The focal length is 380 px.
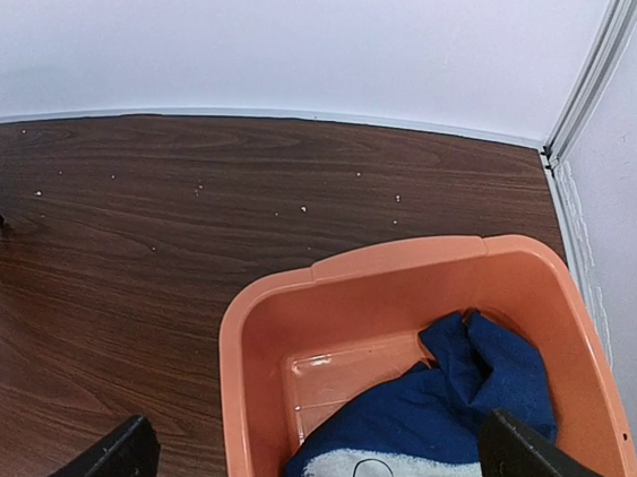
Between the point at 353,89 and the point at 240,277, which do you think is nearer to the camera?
the point at 240,277

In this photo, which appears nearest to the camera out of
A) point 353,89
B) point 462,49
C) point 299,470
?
point 299,470

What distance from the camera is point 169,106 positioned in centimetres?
57.0

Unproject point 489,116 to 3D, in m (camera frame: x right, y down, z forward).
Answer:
(0.253, -0.179, 0.510)

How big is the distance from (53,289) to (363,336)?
1.210ft

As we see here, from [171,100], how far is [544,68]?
0.565 metres

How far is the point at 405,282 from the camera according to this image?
291mm

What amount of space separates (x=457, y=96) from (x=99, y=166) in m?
0.530

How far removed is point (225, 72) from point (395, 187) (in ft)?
0.971

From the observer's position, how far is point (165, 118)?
0.550 m

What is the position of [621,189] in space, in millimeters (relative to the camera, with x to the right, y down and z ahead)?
(376, -60, 370)

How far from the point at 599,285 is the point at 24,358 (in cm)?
71.5

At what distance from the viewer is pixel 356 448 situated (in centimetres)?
25.4

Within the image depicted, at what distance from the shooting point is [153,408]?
321 mm

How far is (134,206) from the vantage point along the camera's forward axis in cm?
45.5

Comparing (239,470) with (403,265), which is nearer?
(239,470)

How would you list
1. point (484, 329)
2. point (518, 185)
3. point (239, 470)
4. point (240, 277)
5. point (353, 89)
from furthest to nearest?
point (353, 89) > point (518, 185) > point (240, 277) > point (484, 329) > point (239, 470)

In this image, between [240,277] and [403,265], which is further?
[240,277]

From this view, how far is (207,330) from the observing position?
1.203 feet

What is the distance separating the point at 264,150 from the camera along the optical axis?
50.1 cm

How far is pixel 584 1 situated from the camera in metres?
0.331

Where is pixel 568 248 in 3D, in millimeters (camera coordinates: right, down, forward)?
(316, 13, 415)

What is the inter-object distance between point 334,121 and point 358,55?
0.339 feet
